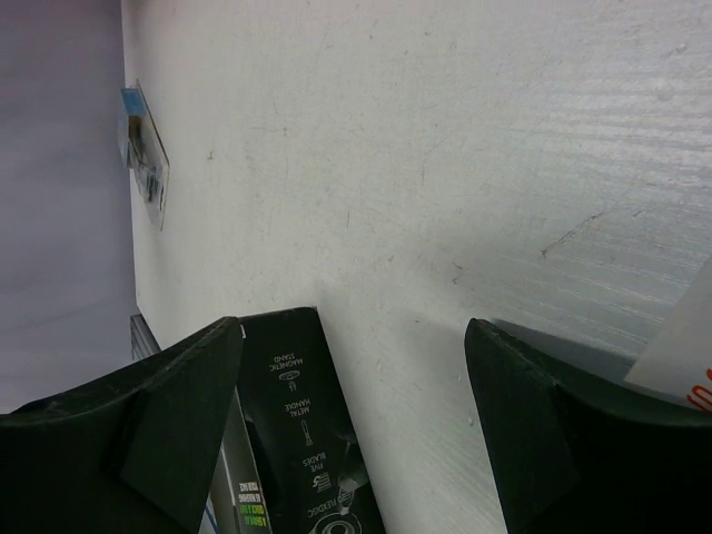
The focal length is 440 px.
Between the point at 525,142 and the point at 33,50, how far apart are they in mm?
750

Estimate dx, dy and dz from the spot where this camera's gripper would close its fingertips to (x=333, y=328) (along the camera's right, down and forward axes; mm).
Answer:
(-8, 14, 80)

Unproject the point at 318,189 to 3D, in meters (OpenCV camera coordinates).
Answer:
(-0.018, -0.040, 0.230)

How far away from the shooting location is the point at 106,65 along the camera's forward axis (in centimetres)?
66.7

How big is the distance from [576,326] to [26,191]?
78.3cm

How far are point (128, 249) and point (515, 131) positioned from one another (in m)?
0.770

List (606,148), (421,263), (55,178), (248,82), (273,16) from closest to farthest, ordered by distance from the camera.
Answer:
(606,148) → (421,263) → (273,16) → (248,82) → (55,178)

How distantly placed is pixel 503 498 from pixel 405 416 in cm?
7.9

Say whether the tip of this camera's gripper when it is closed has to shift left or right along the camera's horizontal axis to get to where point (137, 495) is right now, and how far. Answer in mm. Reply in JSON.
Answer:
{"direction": "left", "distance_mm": 37}

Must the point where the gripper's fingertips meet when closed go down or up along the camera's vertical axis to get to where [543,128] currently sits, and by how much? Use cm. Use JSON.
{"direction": "up", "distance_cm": 5.8}

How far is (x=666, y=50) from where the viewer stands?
0.325 ft

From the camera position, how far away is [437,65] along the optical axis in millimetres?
155

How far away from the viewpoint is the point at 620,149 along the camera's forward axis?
109 millimetres

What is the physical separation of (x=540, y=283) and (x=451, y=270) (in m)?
0.035

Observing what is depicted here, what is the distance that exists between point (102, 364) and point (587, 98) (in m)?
0.888

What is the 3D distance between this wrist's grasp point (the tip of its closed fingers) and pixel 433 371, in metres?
0.046

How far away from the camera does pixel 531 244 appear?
132 millimetres

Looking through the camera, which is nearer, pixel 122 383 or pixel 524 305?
pixel 122 383

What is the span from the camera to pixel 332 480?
203mm

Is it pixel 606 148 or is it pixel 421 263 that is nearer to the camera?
pixel 606 148

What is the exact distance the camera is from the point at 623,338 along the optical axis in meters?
0.112

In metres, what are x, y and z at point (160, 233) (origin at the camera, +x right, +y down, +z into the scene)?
(-0.242, -0.041, 0.546)

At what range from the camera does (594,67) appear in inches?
4.41

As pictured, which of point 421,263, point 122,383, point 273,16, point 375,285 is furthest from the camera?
point 273,16

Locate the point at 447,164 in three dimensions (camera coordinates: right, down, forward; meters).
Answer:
(0.033, -0.036, 0.156)

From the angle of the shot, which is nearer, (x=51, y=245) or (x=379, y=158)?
(x=379, y=158)

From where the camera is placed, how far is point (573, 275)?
0.122m
